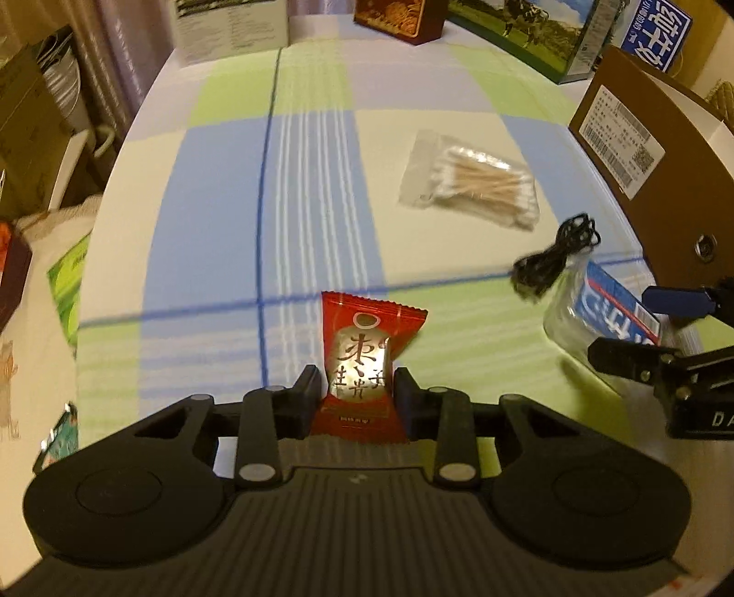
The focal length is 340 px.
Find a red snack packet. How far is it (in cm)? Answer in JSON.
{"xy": [365, 332], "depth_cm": 15.4}
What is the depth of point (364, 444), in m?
0.15
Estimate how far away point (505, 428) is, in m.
0.08
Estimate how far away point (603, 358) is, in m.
0.14
